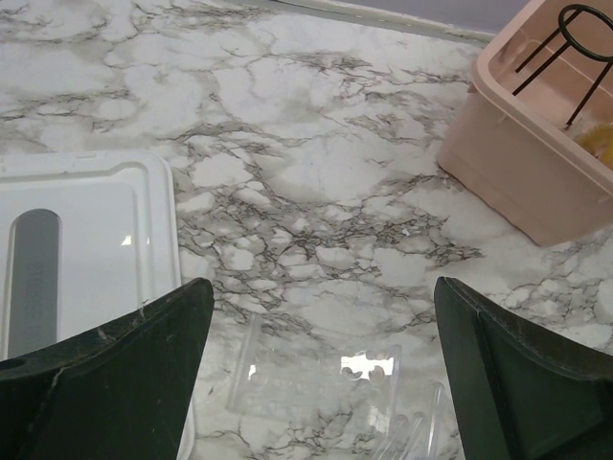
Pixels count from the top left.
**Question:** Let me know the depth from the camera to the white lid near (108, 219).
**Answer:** I'd say 38 cm.

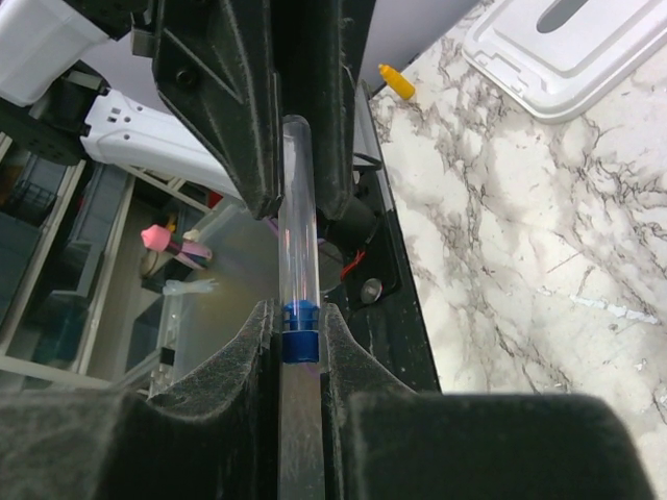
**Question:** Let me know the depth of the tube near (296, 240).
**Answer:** I'd say 15 cm.

